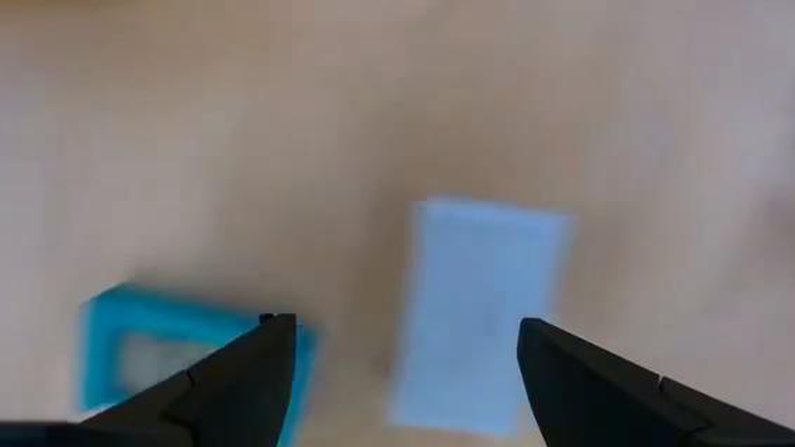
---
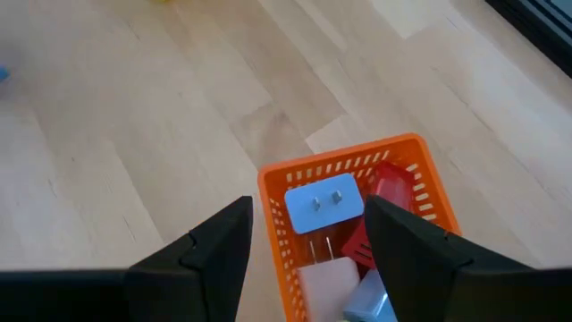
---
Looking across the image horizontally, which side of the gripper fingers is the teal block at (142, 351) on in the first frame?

left

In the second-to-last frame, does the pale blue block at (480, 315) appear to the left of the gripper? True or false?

False

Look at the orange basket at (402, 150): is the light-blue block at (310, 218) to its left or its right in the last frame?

left

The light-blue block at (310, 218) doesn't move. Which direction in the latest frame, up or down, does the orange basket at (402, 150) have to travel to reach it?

down

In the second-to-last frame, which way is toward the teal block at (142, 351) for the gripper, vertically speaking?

down

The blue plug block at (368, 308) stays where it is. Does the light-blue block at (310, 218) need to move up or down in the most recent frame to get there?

down

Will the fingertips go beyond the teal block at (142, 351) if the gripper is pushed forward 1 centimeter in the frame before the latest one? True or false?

False

